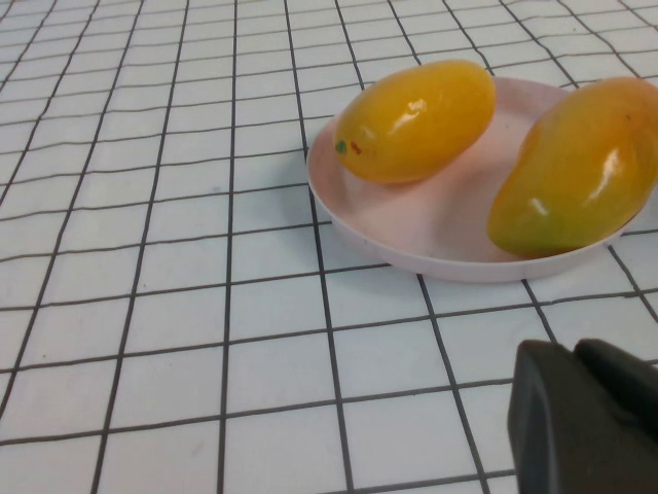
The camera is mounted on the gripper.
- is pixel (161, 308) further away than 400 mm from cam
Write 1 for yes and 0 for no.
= 0
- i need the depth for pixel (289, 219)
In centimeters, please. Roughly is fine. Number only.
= 35
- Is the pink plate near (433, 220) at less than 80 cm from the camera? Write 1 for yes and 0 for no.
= 1
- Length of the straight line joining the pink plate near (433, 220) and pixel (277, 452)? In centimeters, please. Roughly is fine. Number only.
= 15
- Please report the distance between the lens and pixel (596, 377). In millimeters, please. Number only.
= 95
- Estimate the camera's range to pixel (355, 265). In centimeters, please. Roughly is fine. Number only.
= 32
